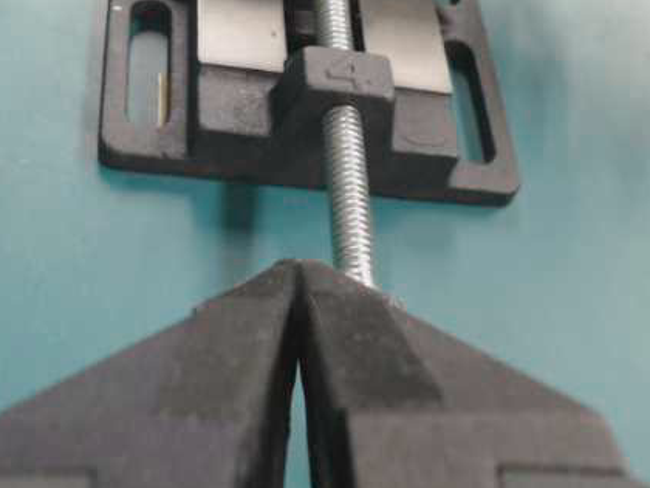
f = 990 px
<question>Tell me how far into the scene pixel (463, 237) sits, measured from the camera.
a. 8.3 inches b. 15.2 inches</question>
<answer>b. 15.2 inches</answer>
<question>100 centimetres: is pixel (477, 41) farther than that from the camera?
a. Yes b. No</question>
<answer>b. No</answer>
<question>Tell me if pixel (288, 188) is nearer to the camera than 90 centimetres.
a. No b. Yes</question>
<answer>b. Yes</answer>
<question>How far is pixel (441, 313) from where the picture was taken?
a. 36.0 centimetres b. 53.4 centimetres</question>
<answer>a. 36.0 centimetres</answer>
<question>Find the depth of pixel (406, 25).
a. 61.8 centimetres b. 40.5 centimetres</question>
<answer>b. 40.5 centimetres</answer>
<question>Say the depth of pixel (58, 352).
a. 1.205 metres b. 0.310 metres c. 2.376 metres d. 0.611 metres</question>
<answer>b. 0.310 metres</answer>
